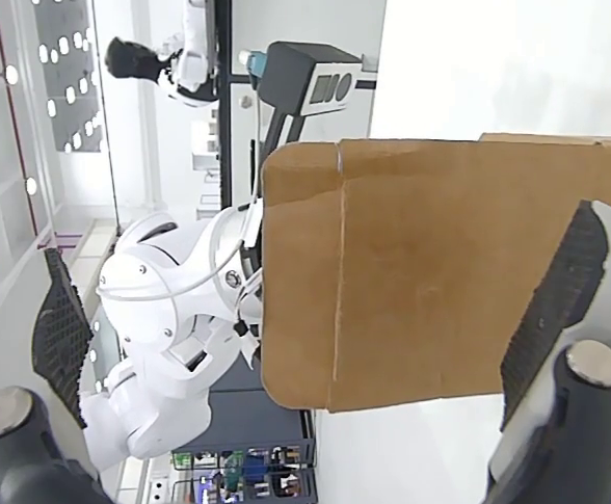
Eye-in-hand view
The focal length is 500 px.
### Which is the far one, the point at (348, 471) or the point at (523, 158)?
point at (348, 471)

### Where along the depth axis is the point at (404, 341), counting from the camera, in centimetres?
14.7

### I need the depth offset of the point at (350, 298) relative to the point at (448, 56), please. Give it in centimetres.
-28.7

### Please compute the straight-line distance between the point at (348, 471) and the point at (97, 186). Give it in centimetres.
534.1

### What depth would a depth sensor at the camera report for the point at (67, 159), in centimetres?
681.7

